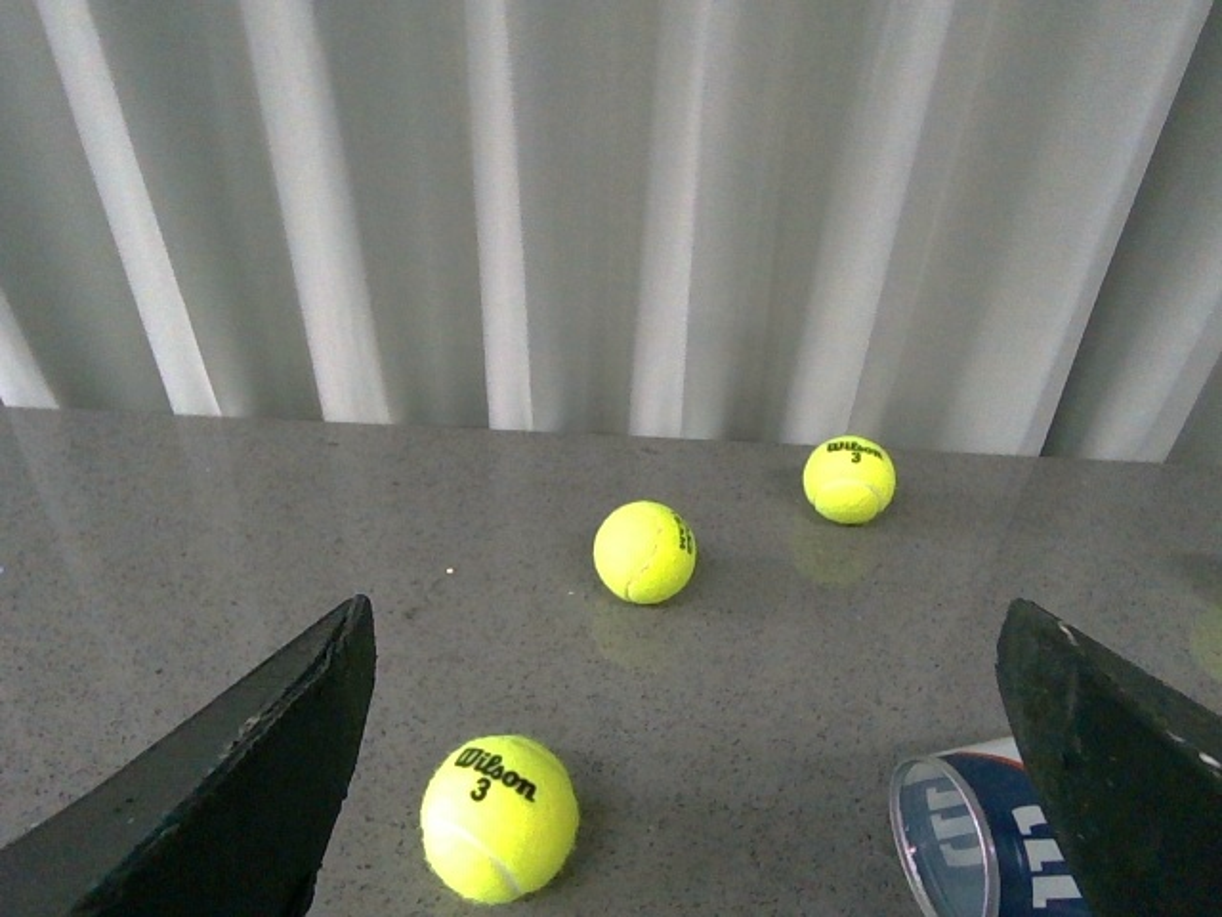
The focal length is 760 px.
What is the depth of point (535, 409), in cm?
69.5
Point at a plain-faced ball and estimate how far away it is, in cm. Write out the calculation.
Pixel: (648, 551)
Endpoints: (608, 516), (681, 589)
Span in the image = √((681 − 608)² + (589 − 516)²) = 103 px
True span ≈ 6.7 cm
Distance from the camera = focal length × true span / span in the image = 760 × 6.7 / 103 = 49.4 cm
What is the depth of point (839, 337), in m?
0.66
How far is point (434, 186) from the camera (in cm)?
61.8
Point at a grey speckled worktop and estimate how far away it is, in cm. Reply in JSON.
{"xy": [231, 518], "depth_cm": 56.7}
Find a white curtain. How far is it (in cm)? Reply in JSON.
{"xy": [575, 191], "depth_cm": 60.9}
